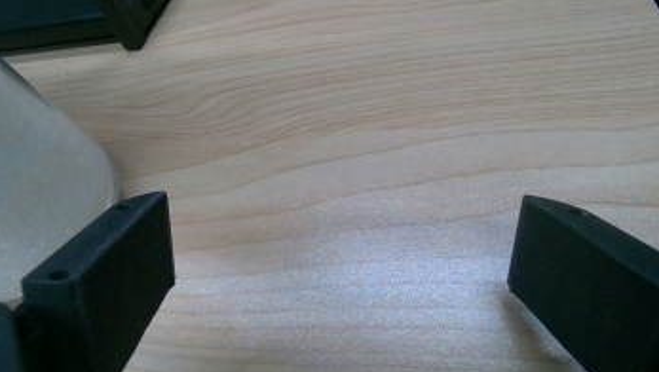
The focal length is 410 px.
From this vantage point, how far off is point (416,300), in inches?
5.9 in.
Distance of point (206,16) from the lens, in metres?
0.291 m.
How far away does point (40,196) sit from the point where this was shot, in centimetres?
15.6 cm.
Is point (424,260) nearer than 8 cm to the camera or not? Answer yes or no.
No.
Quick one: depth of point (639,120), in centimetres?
17.9 cm.
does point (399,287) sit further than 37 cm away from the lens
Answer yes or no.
No.
